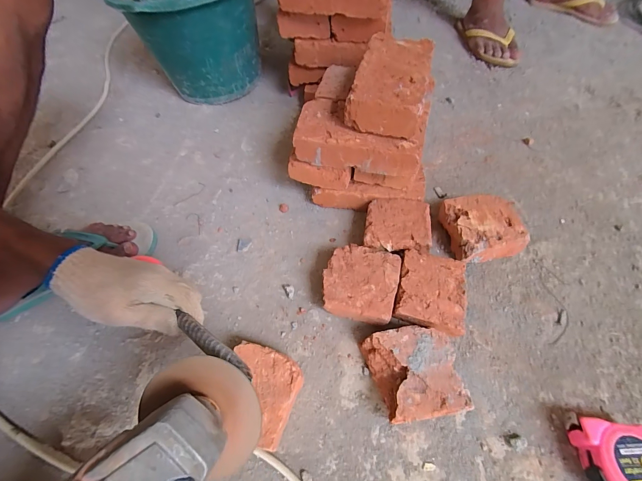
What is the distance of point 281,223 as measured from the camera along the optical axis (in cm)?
56.4

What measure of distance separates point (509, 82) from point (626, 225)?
0.40 meters

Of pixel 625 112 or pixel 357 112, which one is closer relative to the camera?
pixel 357 112

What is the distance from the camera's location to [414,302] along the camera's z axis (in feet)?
1.40

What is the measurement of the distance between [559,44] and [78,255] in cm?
107.6

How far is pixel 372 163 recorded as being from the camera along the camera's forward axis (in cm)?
46.0

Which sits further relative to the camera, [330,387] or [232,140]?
[232,140]

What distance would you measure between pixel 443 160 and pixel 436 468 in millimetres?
505

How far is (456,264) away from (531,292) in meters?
0.14

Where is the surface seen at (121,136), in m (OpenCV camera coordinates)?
(-0.444, -0.232, 0.694)

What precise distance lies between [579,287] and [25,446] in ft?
2.54

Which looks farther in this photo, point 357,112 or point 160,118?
point 160,118

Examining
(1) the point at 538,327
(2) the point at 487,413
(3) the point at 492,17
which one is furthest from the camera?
(3) the point at 492,17

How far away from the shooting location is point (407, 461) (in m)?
0.37

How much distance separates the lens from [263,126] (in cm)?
70.0

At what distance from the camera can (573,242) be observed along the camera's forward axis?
0.51 meters

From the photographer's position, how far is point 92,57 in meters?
0.86

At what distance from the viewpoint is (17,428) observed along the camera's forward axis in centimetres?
39.2

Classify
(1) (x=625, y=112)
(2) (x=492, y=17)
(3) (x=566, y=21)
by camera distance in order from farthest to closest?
(3) (x=566, y=21), (2) (x=492, y=17), (1) (x=625, y=112)

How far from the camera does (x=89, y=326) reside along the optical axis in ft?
1.54

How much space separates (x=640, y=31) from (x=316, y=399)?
1.11 m

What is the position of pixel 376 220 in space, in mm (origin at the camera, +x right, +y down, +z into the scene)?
(88, -32, 493)

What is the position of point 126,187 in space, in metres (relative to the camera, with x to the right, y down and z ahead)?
(-0.379, -0.103, 0.608)
